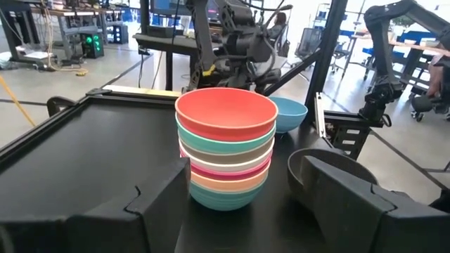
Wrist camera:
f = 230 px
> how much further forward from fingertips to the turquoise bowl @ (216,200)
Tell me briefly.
Roughly 19.1 cm ahead of the tips.
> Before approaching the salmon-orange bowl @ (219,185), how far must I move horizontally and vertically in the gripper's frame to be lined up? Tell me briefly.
Move 2.1 cm left and 13.3 cm down.
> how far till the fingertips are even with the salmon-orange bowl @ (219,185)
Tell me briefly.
Around 18.2 cm forward.
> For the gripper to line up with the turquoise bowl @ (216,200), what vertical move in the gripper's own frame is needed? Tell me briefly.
Approximately 16.6 cm down.
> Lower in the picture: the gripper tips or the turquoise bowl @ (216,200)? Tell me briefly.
The turquoise bowl @ (216,200) is lower in the picture.
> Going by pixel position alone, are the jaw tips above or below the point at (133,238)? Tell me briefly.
The jaw tips appear above the point at (133,238) in the image.
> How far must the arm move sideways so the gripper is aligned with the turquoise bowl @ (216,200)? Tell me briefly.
I'd say 2.7 cm left.
